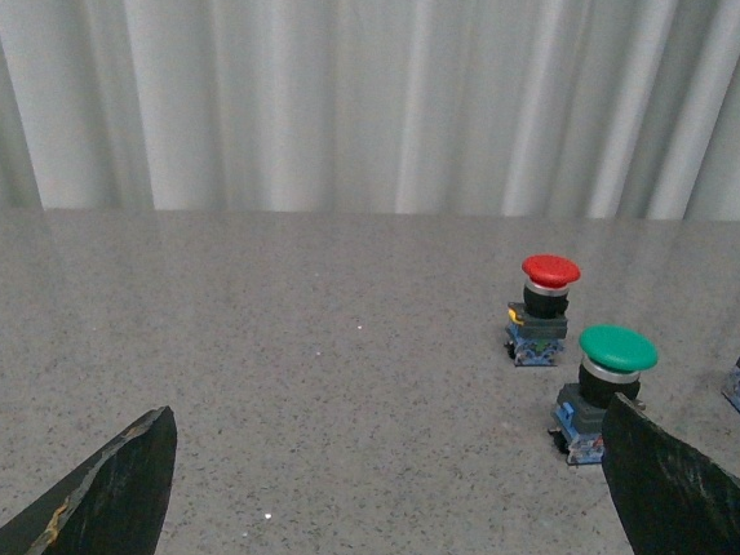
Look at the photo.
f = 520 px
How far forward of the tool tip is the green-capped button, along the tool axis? About 15 centimetres.
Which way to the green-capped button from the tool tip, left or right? Right.
